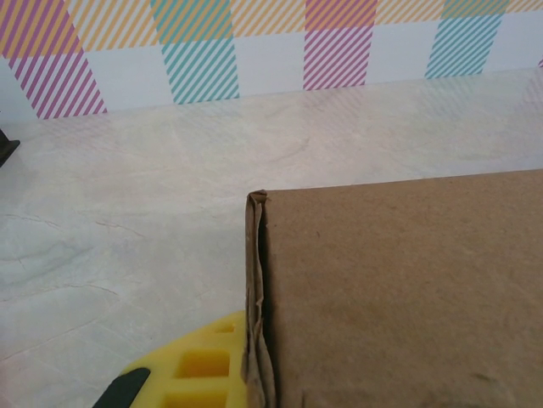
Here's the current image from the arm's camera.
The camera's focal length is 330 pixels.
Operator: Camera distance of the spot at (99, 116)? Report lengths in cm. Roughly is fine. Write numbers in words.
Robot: Forty-three centimetres
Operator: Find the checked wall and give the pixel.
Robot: (254, 42)
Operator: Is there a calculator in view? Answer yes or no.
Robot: No
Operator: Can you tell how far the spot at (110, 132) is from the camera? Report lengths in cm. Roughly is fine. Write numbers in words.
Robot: Forty centimetres
